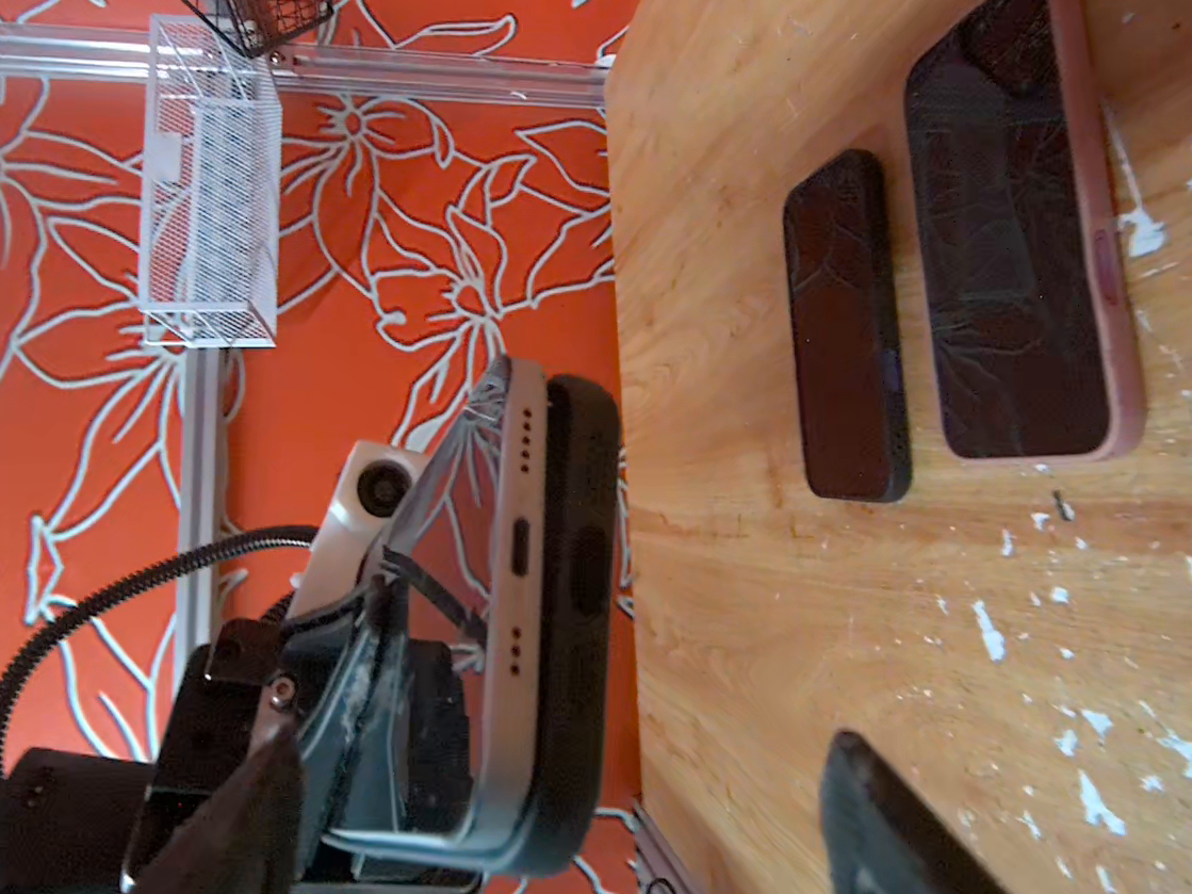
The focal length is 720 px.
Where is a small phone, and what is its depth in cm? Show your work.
Location: (853, 450)
Edges: (828, 163), (861, 499)
Span in pixels = sqrt((861 - 828)^2 + (499 - 163)^2) = 338 px
Physical span ≈ 14.9 cm
Depth = focal length * physical span / span in pixels = 720 * 14.9 / 338 = 31.7 cm
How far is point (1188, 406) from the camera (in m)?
0.194
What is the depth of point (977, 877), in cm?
6.9
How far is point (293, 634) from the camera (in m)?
0.222
